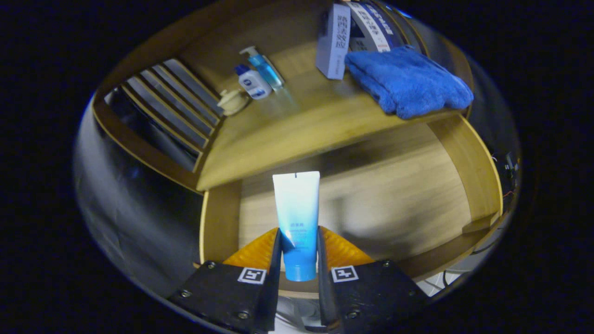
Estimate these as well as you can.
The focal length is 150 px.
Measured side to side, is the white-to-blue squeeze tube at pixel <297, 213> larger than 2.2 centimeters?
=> Yes.
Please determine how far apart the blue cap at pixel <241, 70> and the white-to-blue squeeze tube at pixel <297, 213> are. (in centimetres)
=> 39.2 centimeters.
